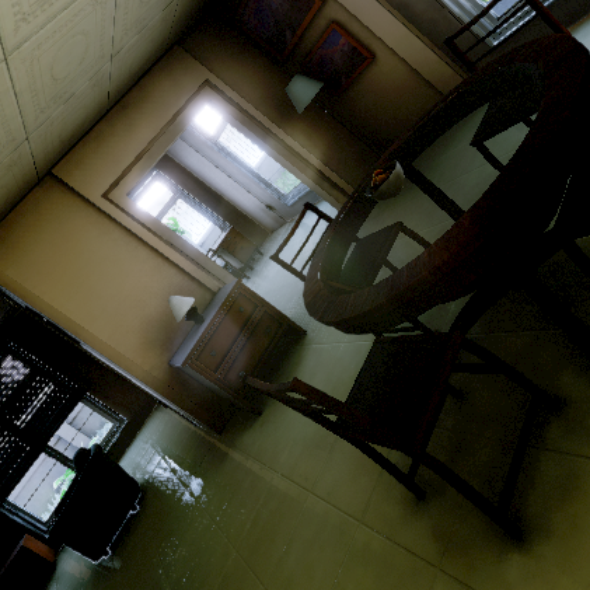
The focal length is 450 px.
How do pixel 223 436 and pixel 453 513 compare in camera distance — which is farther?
pixel 223 436

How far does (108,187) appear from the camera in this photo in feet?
13.6

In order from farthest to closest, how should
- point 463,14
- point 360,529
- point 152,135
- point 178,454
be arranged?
point 178,454 → point 152,135 → point 463,14 → point 360,529

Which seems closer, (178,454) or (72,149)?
(72,149)

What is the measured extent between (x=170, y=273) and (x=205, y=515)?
210cm

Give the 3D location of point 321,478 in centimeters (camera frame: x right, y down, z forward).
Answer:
(13, 100, 266)

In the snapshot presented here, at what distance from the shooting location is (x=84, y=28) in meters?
2.76

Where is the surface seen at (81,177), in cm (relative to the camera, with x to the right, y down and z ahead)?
(-207, -115, 406)

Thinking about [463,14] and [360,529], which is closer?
[360,529]

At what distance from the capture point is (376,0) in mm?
3945

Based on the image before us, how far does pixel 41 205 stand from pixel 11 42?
199 centimetres

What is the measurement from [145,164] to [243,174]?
3.58 meters

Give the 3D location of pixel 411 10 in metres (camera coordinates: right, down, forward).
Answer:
(1.06, -2.62, 3.95)

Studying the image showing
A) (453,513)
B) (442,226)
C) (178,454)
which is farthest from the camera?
(178,454)

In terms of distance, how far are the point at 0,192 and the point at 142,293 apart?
1.49m

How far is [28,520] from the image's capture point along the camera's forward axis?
6929 mm

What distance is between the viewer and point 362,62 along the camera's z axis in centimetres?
461

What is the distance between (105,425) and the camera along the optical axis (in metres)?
13.2

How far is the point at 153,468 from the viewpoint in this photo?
5.60 meters

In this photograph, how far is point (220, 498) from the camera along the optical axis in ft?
11.7

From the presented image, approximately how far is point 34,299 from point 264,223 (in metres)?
5.67

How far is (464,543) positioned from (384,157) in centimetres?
181

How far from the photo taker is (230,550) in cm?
299
